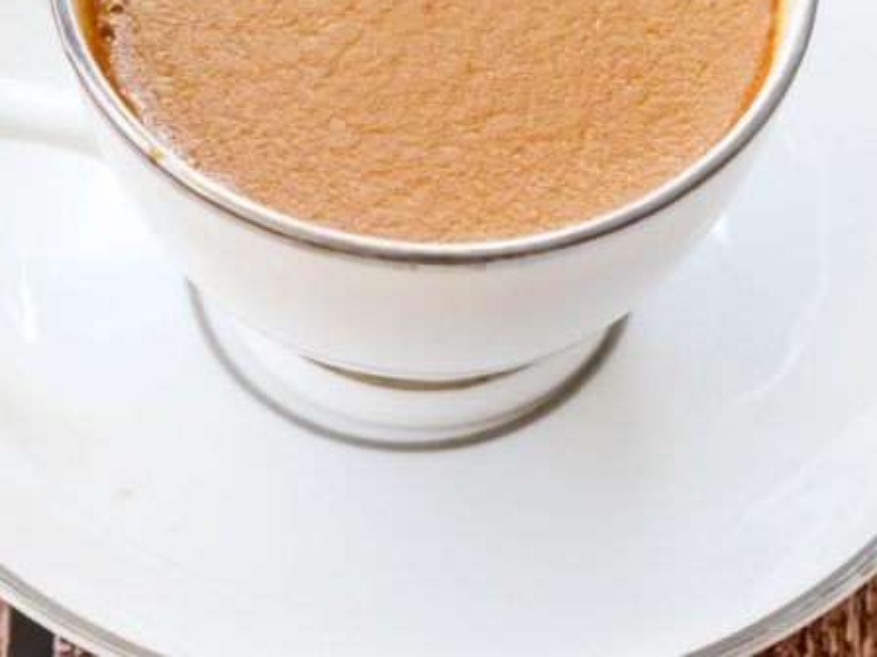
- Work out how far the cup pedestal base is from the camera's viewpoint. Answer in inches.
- I'd say 15.8 inches.
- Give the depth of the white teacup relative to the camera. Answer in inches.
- 14.5 inches, roughly.
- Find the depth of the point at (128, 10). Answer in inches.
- About 15.6 inches from the camera.
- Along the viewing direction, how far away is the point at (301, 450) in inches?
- Maybe 15.8 inches.
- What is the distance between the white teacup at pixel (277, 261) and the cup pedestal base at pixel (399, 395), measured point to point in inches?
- Around 1.6 inches.
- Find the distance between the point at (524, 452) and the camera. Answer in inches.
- It's about 15.8 inches away.
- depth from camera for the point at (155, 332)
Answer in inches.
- 16.3 inches.
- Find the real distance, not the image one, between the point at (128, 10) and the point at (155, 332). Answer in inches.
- 1.7 inches
